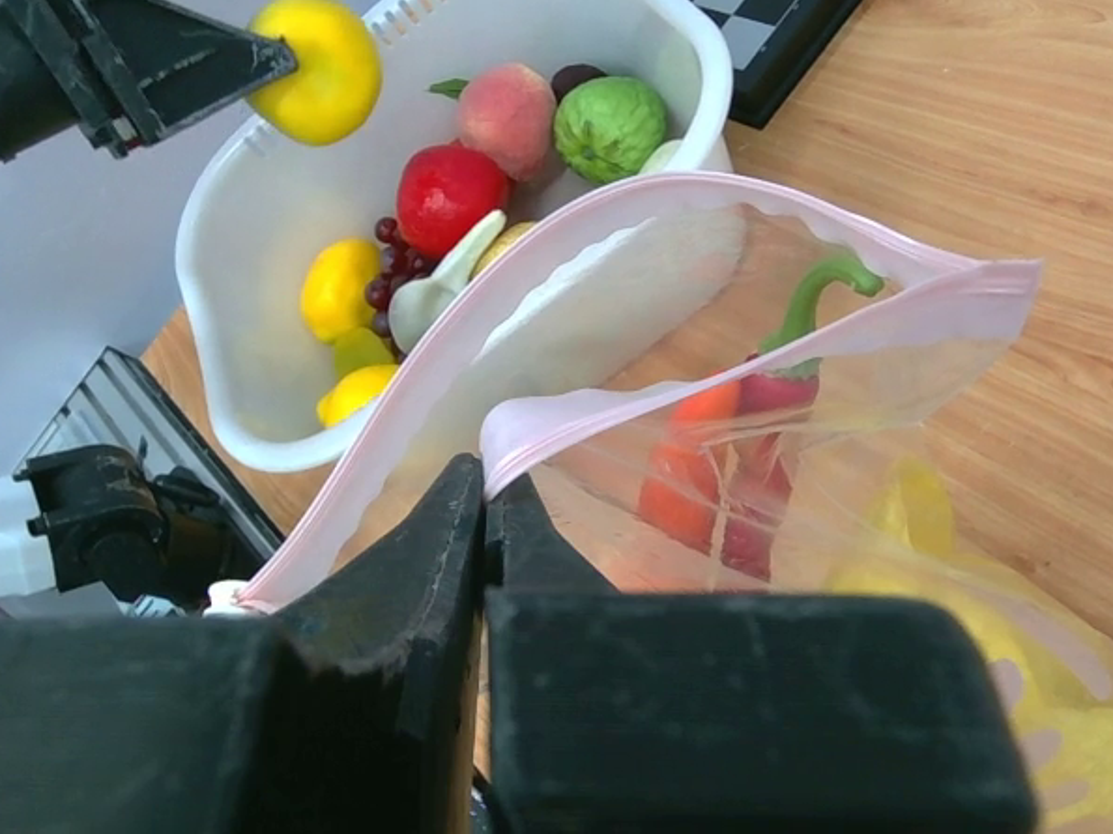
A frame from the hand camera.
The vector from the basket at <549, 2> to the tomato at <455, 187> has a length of 15 centimetres.
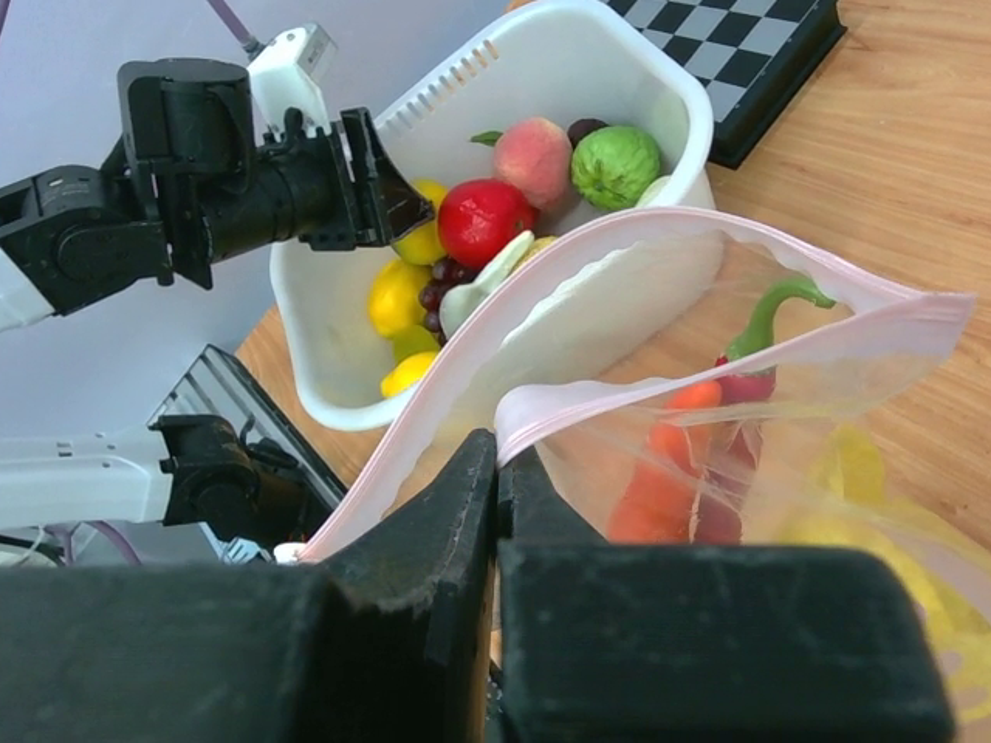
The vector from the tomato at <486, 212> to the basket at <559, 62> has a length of 15 centimetres.
